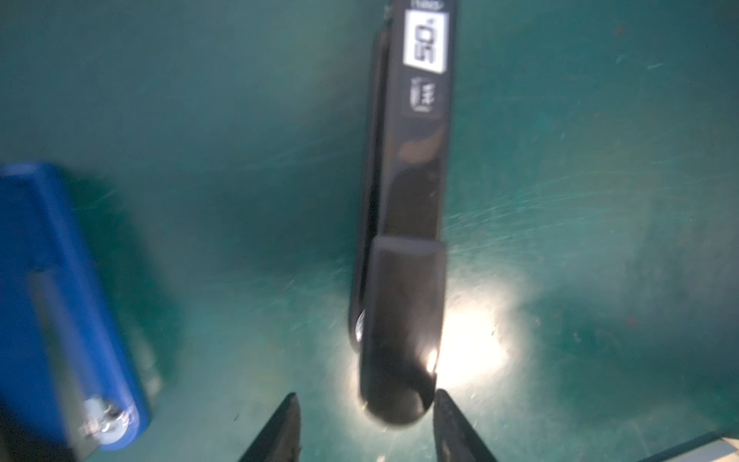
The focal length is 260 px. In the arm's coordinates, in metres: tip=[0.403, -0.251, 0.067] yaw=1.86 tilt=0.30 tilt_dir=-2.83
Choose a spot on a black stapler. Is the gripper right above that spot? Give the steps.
Black stapler: at (403, 200)
Going straight down, the gripper lands at: (363, 396)
Gap right in the picture ≈ 0.014 m
Gap up in the picture ≈ 0.066 m
Picture right, in the arm's axes = (cos(yaw), sin(yaw)) = (cos(1.86), sin(1.86)) = (-0.285, 0.958)
Picture up, in the arm's axes = (-sin(yaw), cos(yaw)) = (-0.958, -0.285)
Move = gap right × picture right + gap up × picture up = 0.014 × (-0.285, 0.958) + 0.066 × (-0.958, -0.285) = (-0.067, -0.005) m
Target = tip + move = (0.403, -0.251) + (-0.067, -0.005) = (0.336, -0.256) m
Length of the move = √((-0.067)² + (-0.005)²) = 0.067 m
Lined up (within 0.02 m)? 0.067 ≥ 0.02, so no
